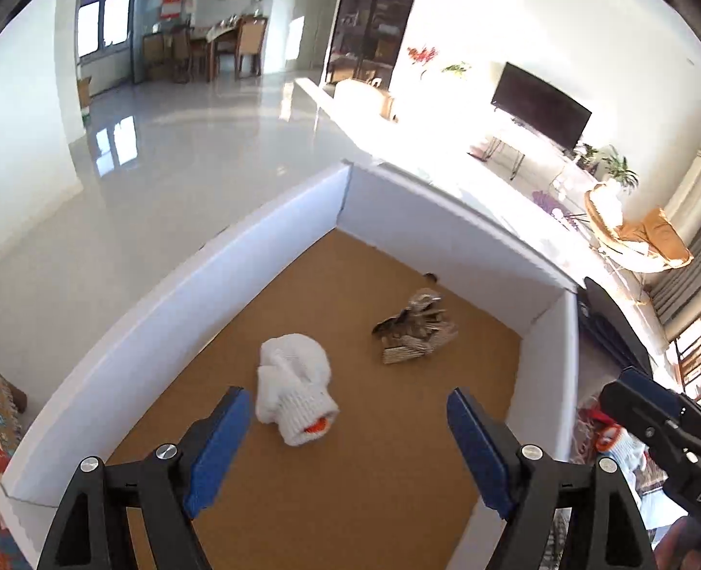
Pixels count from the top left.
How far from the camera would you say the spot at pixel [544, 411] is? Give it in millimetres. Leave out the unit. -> 193
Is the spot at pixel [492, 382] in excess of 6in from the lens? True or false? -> True
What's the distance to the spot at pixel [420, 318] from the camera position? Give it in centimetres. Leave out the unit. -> 27.2
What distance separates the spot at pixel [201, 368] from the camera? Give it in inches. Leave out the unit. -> 9.0
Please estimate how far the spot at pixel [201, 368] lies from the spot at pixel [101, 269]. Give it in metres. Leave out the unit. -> 1.146
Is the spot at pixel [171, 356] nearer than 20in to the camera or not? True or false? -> True
